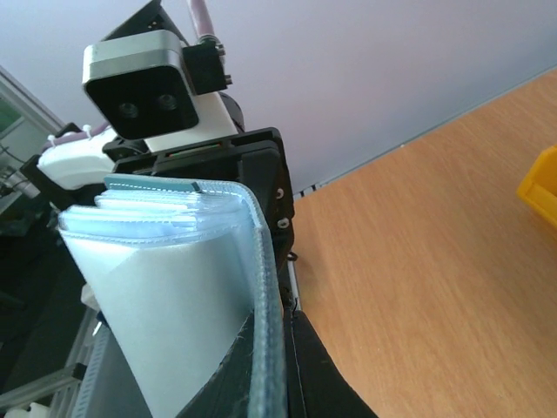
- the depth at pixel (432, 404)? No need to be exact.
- The camera is 15 inches from pixel (432, 404).
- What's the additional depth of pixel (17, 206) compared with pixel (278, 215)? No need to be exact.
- About 163 inches further away.
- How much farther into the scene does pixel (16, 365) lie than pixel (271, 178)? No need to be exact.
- Approximately 93 inches.
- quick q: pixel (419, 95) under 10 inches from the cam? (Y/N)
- N.
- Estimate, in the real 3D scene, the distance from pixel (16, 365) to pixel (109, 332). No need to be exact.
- 99 inches or so.
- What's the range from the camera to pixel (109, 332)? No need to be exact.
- 30 inches.
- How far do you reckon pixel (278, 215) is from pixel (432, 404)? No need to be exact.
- I get 13 inches.
